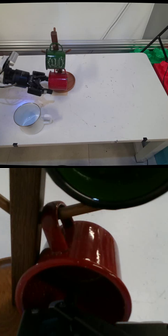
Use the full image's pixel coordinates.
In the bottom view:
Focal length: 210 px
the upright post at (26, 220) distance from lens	18 centimetres
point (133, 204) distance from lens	13 centimetres
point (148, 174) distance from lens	14 centimetres
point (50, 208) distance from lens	17 centimetres
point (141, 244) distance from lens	44 centimetres
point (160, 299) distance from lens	33 centimetres
